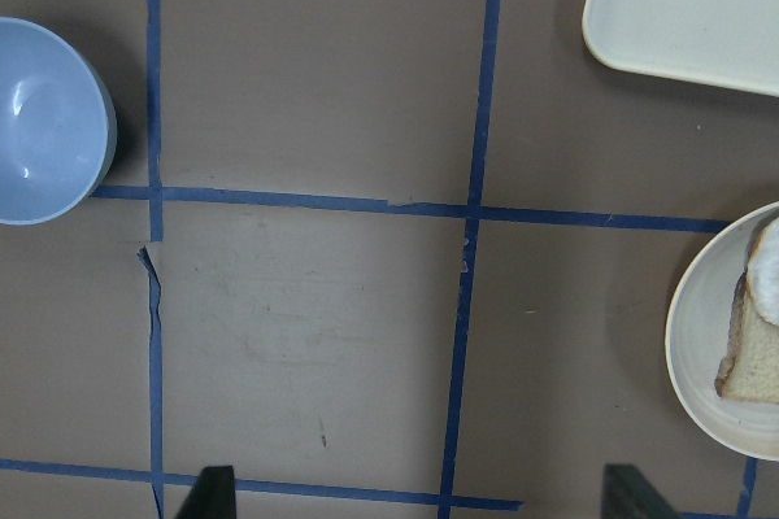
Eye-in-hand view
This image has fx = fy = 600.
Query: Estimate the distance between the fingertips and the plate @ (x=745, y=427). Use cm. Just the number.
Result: 41.8
